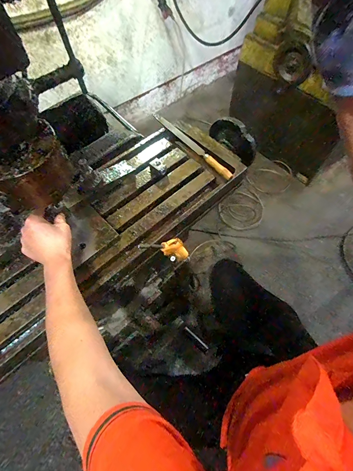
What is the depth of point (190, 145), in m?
0.62
